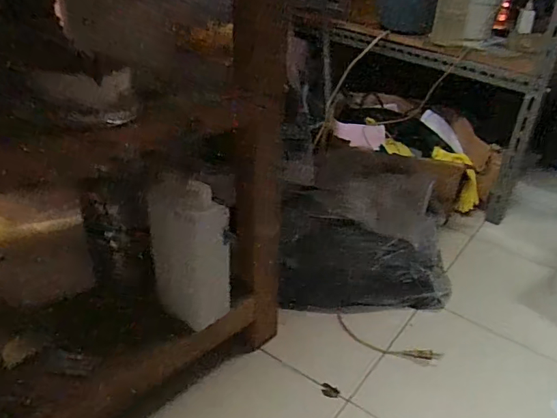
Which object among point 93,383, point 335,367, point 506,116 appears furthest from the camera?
point 506,116

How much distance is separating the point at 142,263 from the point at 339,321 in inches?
15.30

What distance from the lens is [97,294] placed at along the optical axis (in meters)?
0.651

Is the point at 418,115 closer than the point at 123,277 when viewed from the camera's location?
No

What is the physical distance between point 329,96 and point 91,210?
78.3 cm

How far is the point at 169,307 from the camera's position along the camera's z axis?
0.687m

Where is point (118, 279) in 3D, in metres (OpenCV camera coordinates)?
(-0.206, 0.093, 0.662)

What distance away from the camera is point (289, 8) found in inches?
48.81

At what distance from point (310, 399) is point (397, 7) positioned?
36.14 inches

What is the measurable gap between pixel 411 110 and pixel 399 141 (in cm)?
8.8

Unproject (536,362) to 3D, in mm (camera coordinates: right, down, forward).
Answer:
(448, 267, 768)

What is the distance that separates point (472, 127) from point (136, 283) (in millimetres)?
859

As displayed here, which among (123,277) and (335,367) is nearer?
(123,277)

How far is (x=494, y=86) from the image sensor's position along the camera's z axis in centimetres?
106.3

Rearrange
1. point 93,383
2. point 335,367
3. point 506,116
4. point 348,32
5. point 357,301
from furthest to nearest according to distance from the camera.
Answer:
point 348,32 → point 506,116 → point 357,301 → point 335,367 → point 93,383

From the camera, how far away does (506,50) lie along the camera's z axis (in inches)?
40.05

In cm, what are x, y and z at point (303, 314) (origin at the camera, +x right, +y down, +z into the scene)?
(4.8, 19.5, 87.7)

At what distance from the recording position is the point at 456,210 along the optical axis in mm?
1178

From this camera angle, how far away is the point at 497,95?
1061mm

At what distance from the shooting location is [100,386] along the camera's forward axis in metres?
0.651

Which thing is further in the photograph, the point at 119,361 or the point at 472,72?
the point at 472,72

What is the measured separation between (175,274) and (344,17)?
0.833 m

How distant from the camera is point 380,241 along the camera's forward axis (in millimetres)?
924
